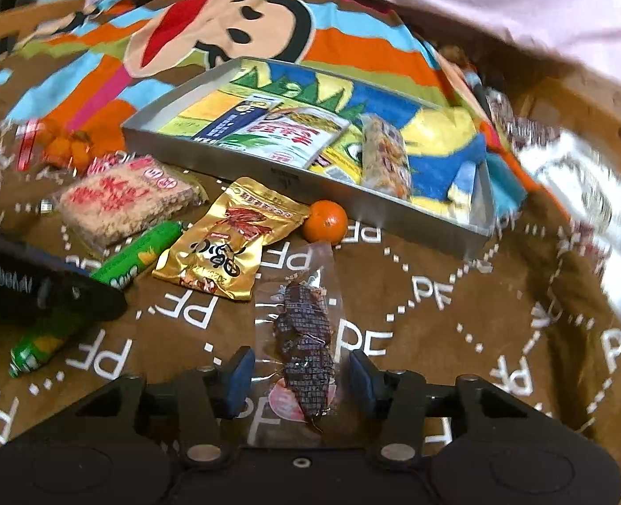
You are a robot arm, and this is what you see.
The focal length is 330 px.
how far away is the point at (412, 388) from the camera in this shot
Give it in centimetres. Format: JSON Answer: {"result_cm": 8.4}
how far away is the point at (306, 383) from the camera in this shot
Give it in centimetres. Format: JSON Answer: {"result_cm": 12.8}
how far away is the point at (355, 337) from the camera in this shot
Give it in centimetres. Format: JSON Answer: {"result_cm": 16.9}
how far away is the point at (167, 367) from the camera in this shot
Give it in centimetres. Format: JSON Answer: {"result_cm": 13.8}
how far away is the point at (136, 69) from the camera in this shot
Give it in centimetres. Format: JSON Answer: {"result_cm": 38.5}
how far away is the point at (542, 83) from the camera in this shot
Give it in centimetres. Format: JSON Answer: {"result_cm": 49.7}
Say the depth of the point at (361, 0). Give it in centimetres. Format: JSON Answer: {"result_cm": 53.0}
